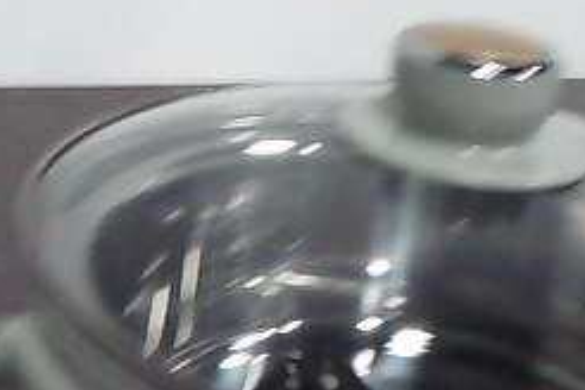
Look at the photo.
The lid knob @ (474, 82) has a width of 4 cm.
